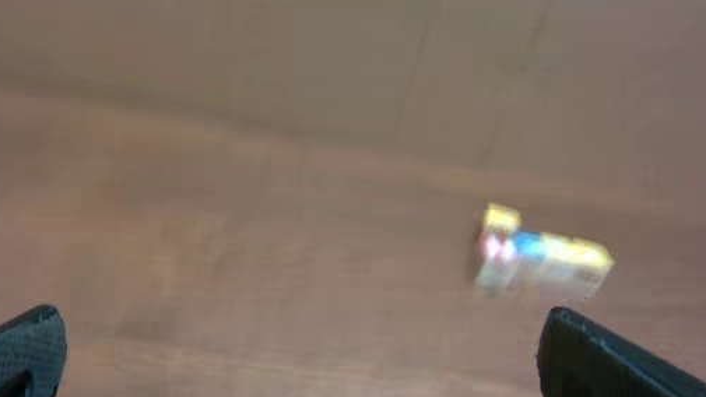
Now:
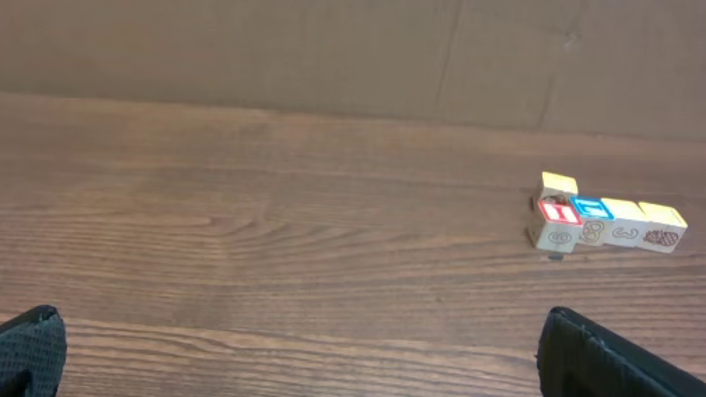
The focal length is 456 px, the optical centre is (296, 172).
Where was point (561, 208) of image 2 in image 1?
[503, 241]
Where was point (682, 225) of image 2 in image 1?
[608, 265]
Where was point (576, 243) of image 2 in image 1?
[513, 279]
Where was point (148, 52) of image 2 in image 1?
[114, 56]
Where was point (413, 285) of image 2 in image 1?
[360, 310]
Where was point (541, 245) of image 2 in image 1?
[482, 278]
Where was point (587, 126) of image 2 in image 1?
[529, 170]
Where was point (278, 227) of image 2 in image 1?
[233, 243]
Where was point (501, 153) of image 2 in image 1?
[450, 188]
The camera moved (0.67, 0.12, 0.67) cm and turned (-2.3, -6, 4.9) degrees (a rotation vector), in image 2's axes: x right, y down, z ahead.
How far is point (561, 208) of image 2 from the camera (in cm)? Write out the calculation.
In image 1: (503, 241)
Lens distortion: small
With the camera's turn undone = (503, 241) rotated by (2.3, 6, -4.9) degrees = (567, 205)
Disparity in x = 567 - 561 = 6 px, too small to triangulate
Depth by eye: about 39.2 cm
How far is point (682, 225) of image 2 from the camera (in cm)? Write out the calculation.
In image 1: (608, 265)
Lens distortion: small
With the camera's turn undone = (608, 265) rotated by (2.3, 6, -4.9) degrees = (688, 222)
Disparity in x = 688 - 682 = 6 px, too small to triangulate
Depth by eye: about 38.3 cm
